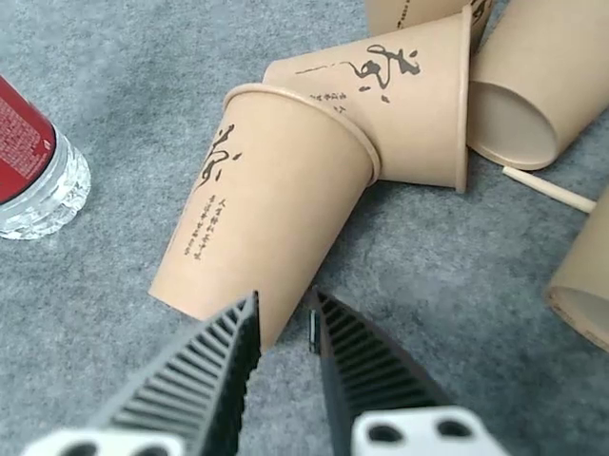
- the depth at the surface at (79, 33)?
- 31.4 cm
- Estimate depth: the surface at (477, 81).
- 17.4 cm
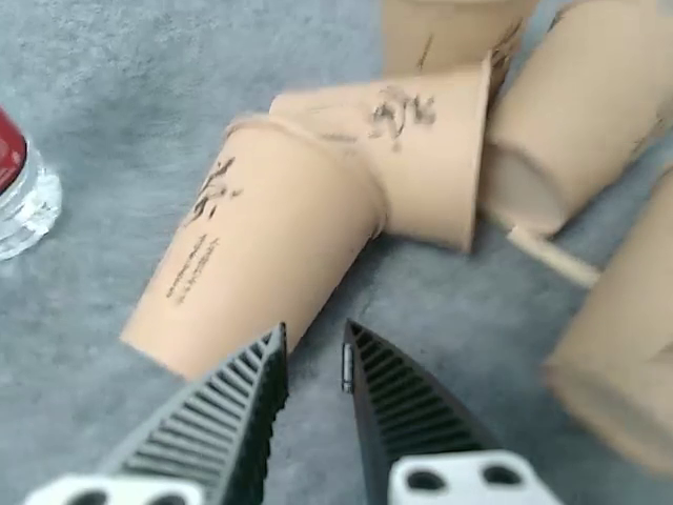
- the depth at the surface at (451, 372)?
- 17.3 cm
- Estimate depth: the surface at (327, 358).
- 17.8 cm
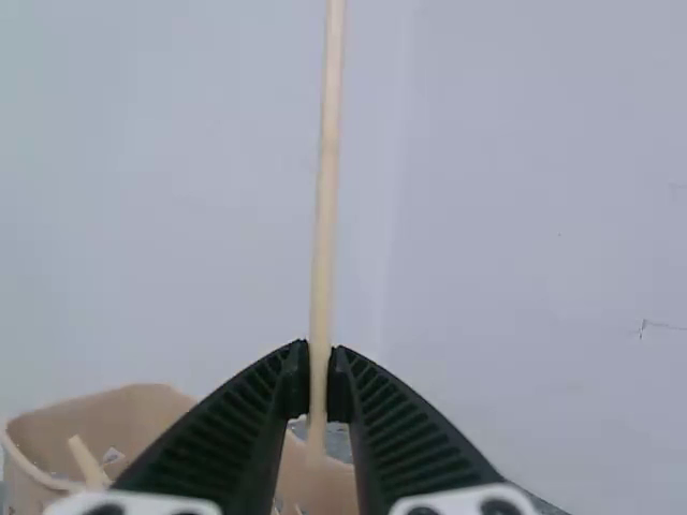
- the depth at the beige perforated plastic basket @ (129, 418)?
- 23.5 cm
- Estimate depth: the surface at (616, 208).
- 43.0 cm
